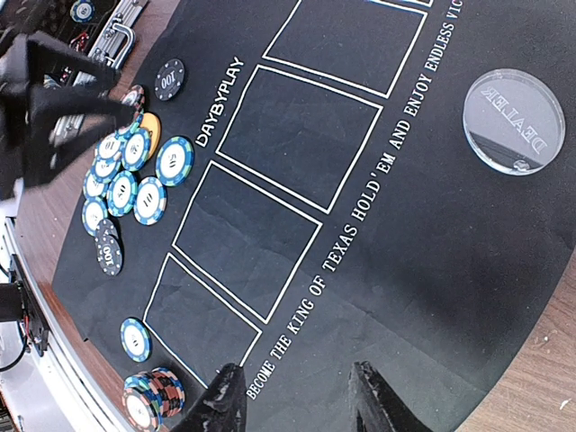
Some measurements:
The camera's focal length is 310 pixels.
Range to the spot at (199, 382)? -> 198 mm
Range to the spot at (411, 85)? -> 158 mm
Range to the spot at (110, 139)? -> 256 mm
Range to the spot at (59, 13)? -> 327 mm
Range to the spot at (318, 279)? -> 170 mm
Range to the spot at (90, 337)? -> 251 mm
